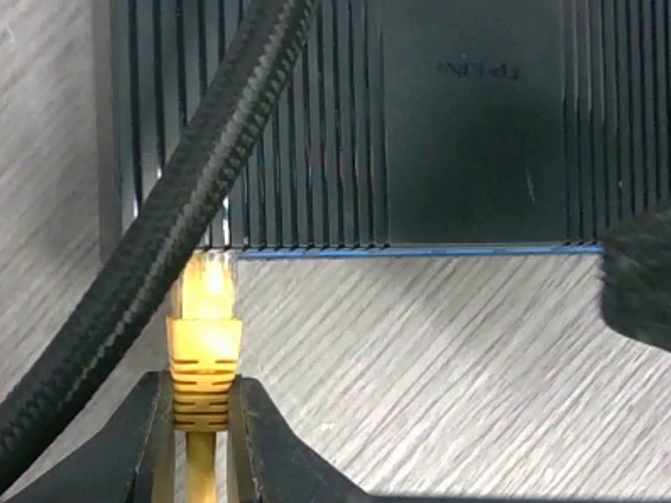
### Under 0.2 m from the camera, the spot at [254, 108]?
Yep

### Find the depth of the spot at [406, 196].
0.144 m

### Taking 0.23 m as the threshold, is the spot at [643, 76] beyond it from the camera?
Nope

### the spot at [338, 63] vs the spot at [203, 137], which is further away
The spot at [338, 63]

